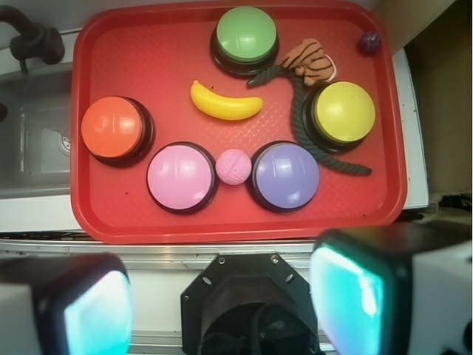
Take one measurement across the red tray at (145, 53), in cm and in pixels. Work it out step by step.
Actual size ≈ 41.4 cm
Edge pixels: (72, 128), (398, 113)
Size in the image = √((398 − 72)² + (128 − 113)²) = 326 px
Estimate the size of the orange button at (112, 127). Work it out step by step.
Actual size ≈ 7.4 cm
Edge pixels: (81, 127), (142, 127)
Size in the image = 142 − 81 = 61 px
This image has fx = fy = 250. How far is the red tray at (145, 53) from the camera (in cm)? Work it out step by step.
Distance = focal length × actual size ÷ size in the image = 250 × 41.4 ÷ 326 = 31.7 cm
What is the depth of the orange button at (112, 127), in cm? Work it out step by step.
Distance = focal length × actual size ÷ size in the image = 250 × 7.4 ÷ 61 = 30.3 cm
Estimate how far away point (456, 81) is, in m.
0.26
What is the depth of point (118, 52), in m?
0.31
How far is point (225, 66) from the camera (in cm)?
29.5
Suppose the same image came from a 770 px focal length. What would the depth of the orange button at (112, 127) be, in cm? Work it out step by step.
Distance = focal length × actual size ÷ size in the image = 770 × 7.4 ÷ 61 = 93.4 cm
